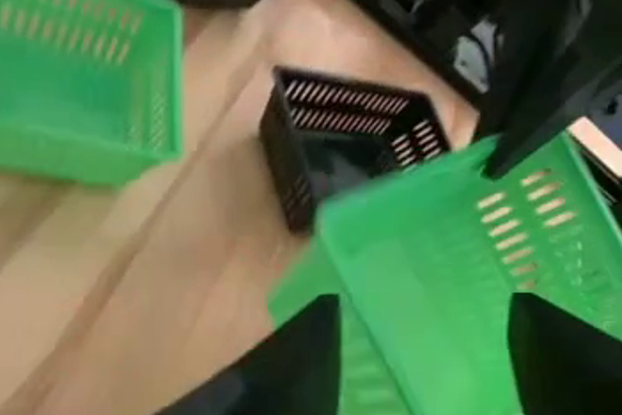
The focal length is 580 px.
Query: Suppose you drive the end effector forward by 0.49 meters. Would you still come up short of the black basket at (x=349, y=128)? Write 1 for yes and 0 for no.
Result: 0
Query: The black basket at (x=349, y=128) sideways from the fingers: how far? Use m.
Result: left 0.026
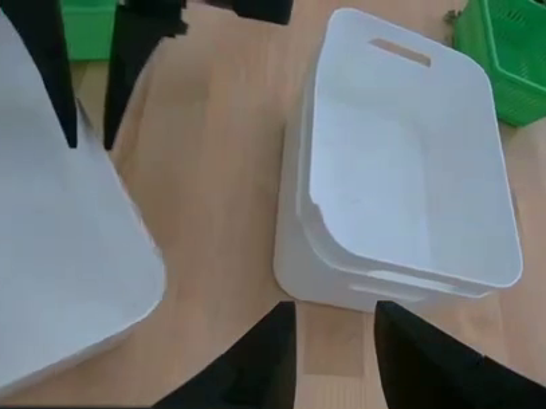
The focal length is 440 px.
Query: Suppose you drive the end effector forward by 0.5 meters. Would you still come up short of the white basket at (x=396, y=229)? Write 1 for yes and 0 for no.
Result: 0
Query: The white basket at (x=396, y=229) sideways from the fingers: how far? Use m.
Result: right 0.075
